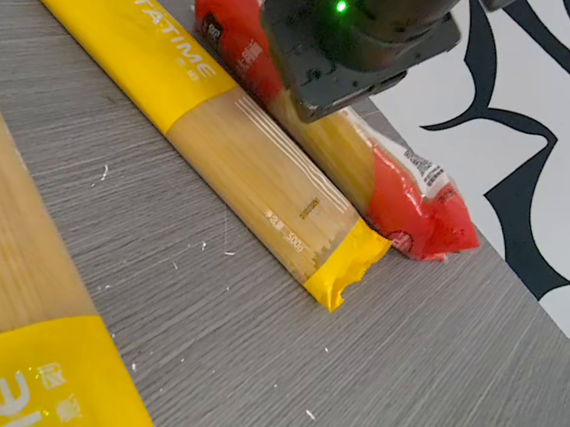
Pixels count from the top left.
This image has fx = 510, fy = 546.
Input: Distance of the spot at pixel <360, 415> from the lens?
Output: 31.1 cm
Input: What's the depth to the spot at pixel <41, 406>?
Output: 17.0 cm
Input: Camera distance of the spot at pixel <79, 52>?
Output: 34.2 cm
Input: The spot at pixel <95, 268> — depth?
Output: 26.1 cm
